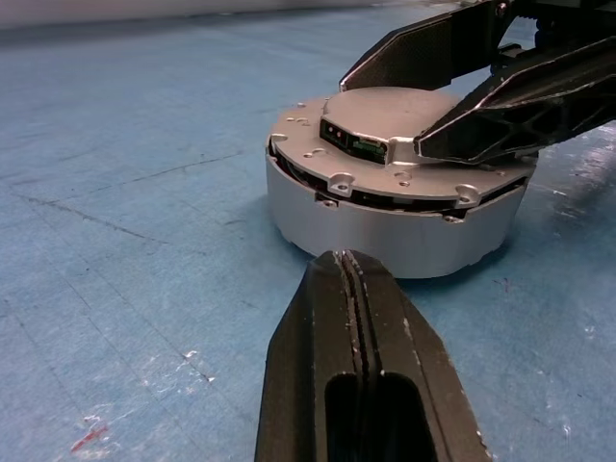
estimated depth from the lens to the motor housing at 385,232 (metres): 0.110
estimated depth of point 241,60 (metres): 0.391
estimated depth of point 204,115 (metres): 0.253
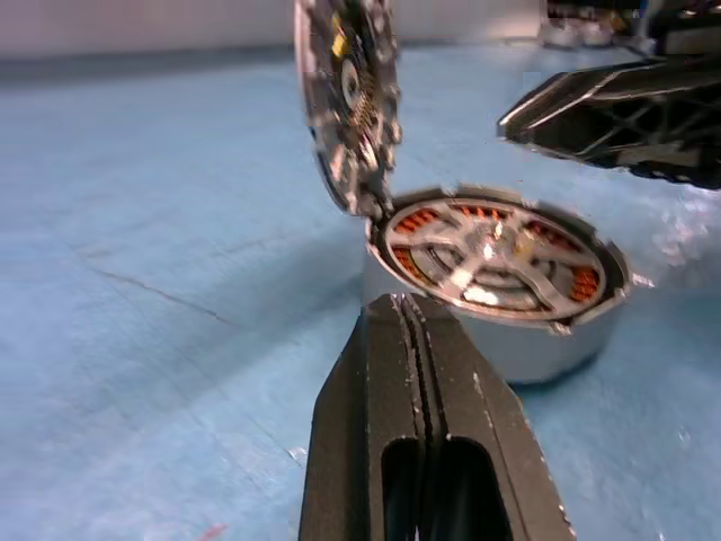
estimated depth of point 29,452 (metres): 0.118
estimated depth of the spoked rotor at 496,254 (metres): 0.165
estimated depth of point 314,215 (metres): 0.240
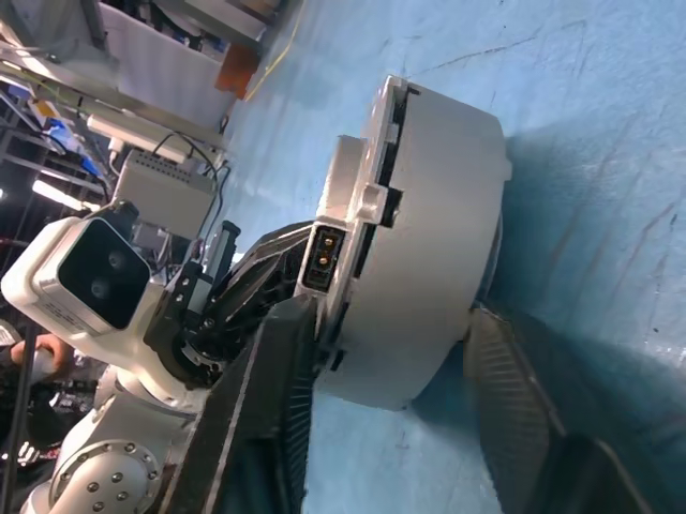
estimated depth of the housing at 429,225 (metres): 0.088
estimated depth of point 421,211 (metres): 0.088
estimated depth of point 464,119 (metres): 0.098
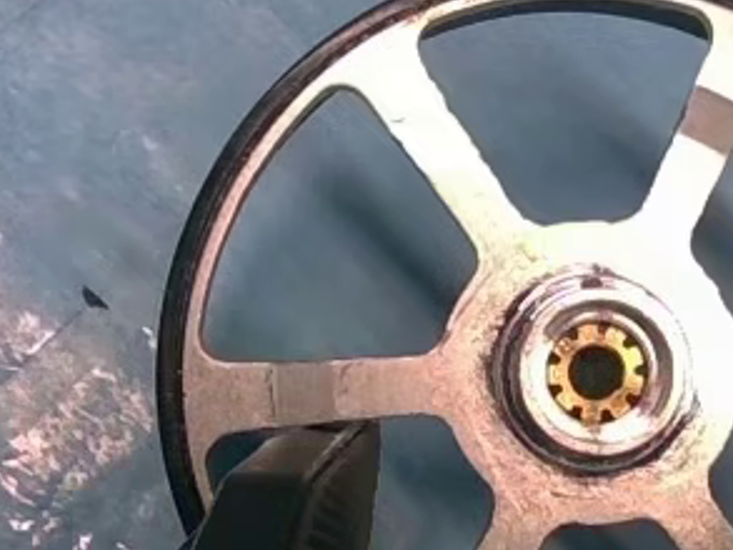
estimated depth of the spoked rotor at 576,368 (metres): 0.096
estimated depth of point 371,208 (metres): 0.136
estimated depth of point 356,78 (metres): 0.101
